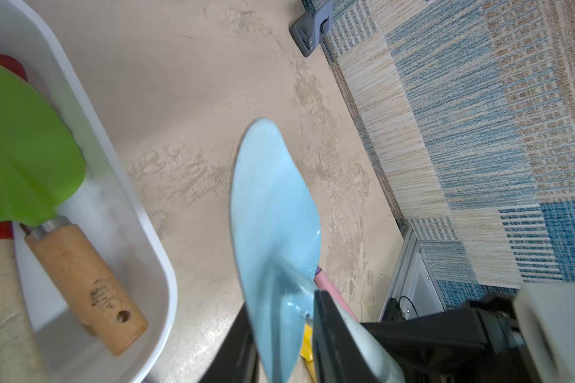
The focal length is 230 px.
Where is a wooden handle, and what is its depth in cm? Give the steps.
Pixel: (88, 283)
Opposite edges: (43, 223), (131, 345)
Size in pixels = sqrt((131 - 43)^2 + (345 - 223)^2) = 150 px
Real size: about 8.9 cm
Depth = focal length * real size / size in pixels = 230 * 8.9 / 150 = 13.6 cm
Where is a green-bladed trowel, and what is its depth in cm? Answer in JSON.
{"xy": [20, 145], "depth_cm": 15.1}
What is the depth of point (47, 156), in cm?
16.0
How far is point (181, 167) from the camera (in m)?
0.239
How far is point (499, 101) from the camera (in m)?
0.406
